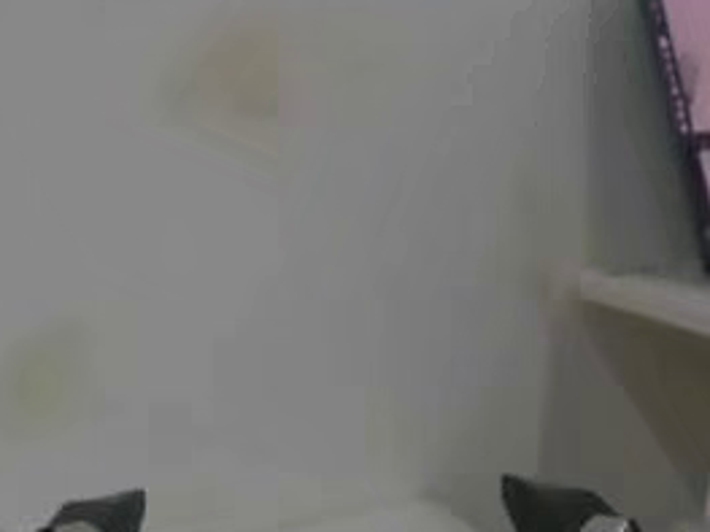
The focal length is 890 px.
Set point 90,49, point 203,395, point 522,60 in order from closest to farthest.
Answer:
point 90,49
point 203,395
point 522,60

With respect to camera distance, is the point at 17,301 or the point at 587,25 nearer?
the point at 17,301

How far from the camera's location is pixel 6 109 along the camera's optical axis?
54.3cm

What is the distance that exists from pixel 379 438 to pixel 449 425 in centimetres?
5.9

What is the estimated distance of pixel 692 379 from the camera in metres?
0.76

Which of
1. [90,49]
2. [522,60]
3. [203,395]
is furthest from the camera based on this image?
[522,60]

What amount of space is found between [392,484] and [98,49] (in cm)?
38.1

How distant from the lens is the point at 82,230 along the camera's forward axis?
570mm

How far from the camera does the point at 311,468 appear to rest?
0.66 metres

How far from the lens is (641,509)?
77.3 cm

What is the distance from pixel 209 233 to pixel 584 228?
301 millimetres

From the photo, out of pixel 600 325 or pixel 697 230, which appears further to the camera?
pixel 600 325

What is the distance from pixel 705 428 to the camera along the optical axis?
2.533ft

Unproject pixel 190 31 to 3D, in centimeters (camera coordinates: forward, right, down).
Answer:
(58.0, -10.9, -15.3)

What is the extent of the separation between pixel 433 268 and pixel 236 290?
0.15 meters

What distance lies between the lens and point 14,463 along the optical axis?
22.54 inches

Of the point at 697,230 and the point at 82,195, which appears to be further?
the point at 697,230

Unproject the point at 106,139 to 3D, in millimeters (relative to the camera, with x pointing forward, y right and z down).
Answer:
(569, -162, -82)

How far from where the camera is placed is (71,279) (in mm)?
572

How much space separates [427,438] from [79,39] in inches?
15.10

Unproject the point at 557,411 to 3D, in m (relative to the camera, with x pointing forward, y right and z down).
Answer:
(0.730, 0.162, 0.118)

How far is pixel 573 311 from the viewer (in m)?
0.72

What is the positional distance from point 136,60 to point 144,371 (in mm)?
206
